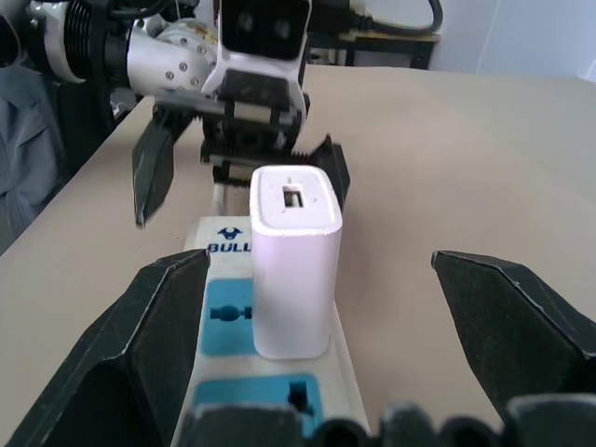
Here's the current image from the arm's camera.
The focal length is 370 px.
Tell me how far into the scene pixel 536,297 sits, measured from the camera. Answer in cm. 6.7
How far off is pixel 285,221 from whoever took this picture? Answer in cm. 9.1
Between pixel 237,51 and pixel 227,222, how far is it? Answer in cm. 8.8
Camera-to-pixel 259,357 range? Answer in cm. 11.4
Quick one: depth of pixel 227,222? Answer in cm. 17.3
Estimate how far from the lens pixel 515,351 is. Answer in cm. 6.9
Using depth, how far is pixel 515,351 from pixel 285,221? Answer in cm. 5.5
Which is nearer to us in this shot, pixel 237,51 or pixel 306,213? pixel 306,213
